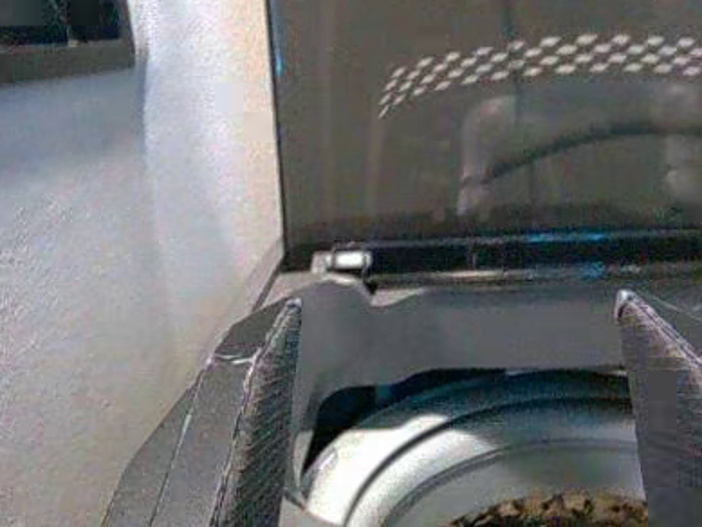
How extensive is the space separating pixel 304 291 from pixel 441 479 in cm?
20.0

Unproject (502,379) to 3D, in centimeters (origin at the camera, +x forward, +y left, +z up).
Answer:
(61.5, -12.6, -9.6)

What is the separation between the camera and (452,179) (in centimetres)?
54.9

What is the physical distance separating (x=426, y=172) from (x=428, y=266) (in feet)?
0.231

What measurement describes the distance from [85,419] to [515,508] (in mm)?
364

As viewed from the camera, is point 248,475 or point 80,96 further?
point 80,96

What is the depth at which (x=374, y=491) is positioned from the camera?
53.3cm

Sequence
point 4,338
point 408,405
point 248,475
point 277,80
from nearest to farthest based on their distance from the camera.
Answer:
point 248,475, point 4,338, point 277,80, point 408,405

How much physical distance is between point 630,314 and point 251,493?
5.9 centimetres

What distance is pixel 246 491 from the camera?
7.9 centimetres

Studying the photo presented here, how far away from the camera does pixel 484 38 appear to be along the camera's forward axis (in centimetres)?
51.5

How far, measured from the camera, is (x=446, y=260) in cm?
55.3

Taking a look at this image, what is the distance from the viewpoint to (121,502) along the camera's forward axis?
74 mm

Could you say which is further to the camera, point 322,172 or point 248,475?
point 322,172

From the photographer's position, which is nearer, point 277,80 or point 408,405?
point 277,80

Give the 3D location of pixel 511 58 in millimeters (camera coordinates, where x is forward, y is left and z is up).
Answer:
(518, -115, 147)

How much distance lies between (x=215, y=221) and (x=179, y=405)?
692 millimetres

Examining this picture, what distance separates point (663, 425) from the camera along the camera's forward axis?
9.3 cm

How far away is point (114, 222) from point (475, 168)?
1.035 feet

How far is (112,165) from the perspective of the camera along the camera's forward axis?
64.2 centimetres

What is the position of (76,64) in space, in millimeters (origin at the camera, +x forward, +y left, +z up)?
(556, 210, 152)

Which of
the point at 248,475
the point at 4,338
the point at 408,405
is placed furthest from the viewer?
the point at 408,405

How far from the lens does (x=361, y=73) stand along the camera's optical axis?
52.6 centimetres
